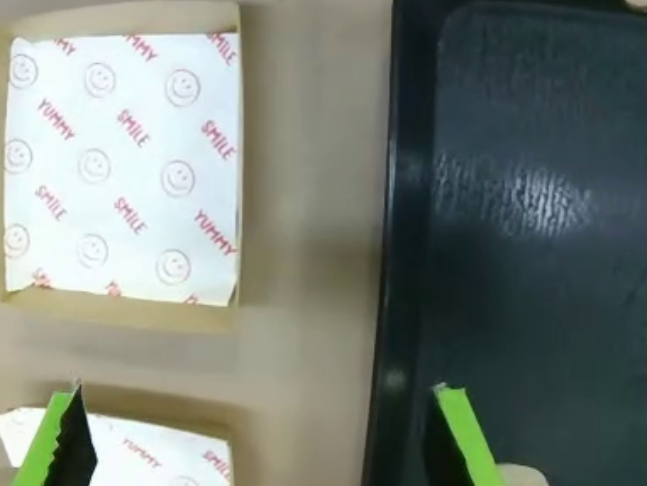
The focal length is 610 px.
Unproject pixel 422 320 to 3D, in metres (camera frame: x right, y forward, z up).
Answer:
(0.046, 0.280, -0.036)

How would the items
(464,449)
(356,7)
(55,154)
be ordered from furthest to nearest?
(55,154) > (356,7) > (464,449)

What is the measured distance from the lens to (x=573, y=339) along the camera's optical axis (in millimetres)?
272

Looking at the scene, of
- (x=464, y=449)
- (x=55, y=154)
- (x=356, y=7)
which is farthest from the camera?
(x=55, y=154)

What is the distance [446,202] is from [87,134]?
7.04 inches

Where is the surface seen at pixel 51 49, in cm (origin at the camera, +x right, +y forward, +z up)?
(-13.7, 28.3, 10.0)

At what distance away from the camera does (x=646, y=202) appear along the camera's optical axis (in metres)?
0.256

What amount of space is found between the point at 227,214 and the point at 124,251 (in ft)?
0.195

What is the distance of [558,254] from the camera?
0.266 meters

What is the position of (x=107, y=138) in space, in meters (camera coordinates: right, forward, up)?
(-0.107, 0.290, 0.053)

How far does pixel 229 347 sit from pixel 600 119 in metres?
0.208

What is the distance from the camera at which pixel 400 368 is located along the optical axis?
275mm

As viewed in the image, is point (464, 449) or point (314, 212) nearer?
point (464, 449)

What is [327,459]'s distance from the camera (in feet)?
1.007

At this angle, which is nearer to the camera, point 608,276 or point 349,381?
point 608,276

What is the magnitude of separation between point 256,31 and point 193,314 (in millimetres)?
139

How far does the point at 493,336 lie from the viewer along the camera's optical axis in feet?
0.908

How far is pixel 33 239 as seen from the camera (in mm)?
303

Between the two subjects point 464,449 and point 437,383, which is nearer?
point 464,449

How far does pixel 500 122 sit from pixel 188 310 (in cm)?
17.2

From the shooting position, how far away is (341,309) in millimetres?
290

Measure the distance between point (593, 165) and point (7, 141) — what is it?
0.293 metres

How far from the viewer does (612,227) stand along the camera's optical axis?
260 millimetres
